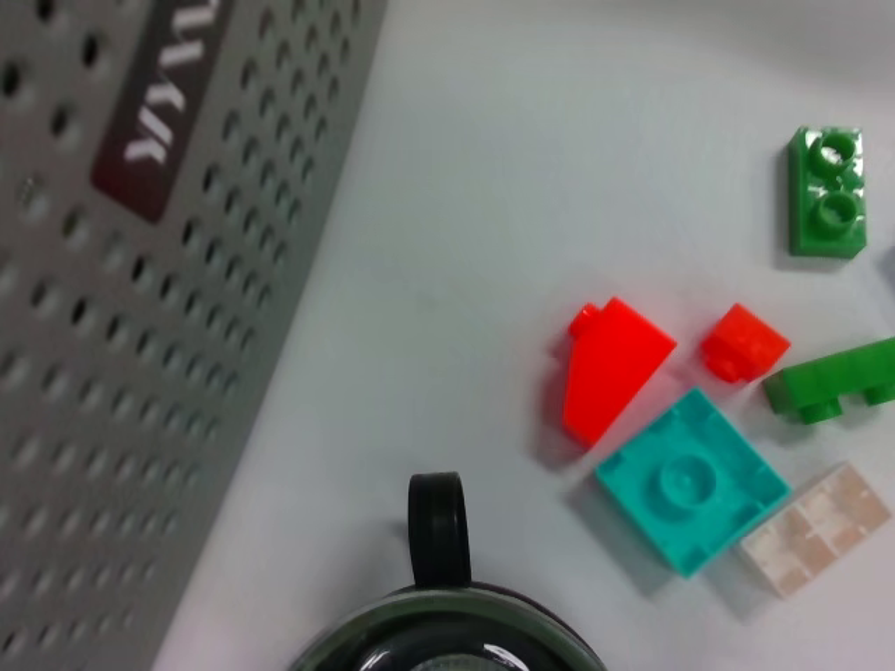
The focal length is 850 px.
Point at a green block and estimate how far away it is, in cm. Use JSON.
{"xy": [828, 213], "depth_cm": 21.6}
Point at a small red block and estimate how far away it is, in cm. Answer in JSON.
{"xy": [744, 348], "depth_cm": 20.5}
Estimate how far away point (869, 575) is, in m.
0.20
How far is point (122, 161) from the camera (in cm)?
11.8
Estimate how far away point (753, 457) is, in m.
0.20
